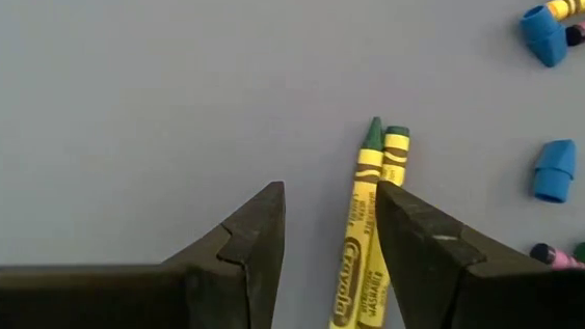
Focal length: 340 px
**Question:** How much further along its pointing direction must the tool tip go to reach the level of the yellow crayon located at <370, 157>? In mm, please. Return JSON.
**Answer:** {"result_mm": 17}

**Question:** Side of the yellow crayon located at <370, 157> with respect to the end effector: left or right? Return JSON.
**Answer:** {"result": "right"}

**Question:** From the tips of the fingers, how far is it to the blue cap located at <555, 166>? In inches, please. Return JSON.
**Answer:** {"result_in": 3.3}

